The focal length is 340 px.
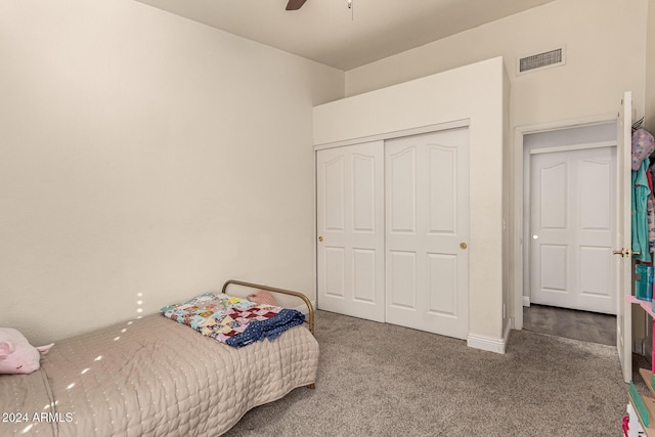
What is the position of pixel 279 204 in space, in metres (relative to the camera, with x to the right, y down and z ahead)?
(-0.52, -0.16, 3.76)

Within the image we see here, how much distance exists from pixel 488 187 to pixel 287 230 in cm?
207

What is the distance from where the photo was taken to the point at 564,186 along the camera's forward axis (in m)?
4.26

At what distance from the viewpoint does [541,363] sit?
2.68 meters

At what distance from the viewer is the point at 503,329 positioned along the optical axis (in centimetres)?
294

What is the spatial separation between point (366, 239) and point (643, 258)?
2252 mm

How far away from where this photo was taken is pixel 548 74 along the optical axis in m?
3.08

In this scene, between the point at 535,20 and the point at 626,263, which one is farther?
the point at 535,20

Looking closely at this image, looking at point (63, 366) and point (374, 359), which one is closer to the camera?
point (63, 366)

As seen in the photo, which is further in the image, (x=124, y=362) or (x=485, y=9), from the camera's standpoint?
(x=485, y=9)

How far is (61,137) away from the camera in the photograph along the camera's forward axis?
237 centimetres

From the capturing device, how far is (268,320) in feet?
7.43

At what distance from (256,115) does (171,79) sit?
855mm

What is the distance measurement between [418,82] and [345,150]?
105cm

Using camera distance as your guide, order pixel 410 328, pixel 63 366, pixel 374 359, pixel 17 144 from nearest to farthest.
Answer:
pixel 63 366, pixel 17 144, pixel 374 359, pixel 410 328

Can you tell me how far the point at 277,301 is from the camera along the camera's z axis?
369cm

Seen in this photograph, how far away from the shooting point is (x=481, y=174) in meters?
2.96

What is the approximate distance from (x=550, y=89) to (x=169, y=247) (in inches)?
142

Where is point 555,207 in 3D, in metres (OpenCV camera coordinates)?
(2.86, -0.14, 4.31)

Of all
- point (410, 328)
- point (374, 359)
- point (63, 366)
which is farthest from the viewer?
point (410, 328)

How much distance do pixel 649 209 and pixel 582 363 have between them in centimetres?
125

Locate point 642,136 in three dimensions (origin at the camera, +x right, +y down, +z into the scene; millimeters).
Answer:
(2223, -578, 2428)

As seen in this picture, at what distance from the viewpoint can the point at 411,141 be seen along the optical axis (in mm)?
3443
